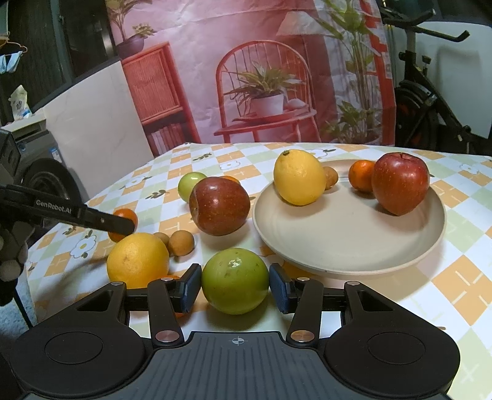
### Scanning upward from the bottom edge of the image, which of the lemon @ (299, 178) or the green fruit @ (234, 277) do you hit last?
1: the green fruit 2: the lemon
2

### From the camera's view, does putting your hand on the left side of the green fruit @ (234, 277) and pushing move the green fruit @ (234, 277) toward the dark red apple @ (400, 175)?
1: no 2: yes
2

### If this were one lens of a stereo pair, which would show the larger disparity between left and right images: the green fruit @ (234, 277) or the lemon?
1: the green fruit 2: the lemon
1

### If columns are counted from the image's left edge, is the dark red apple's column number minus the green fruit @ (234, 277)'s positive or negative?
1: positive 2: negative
1

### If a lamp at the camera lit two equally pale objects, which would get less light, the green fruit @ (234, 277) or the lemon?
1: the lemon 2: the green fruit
1

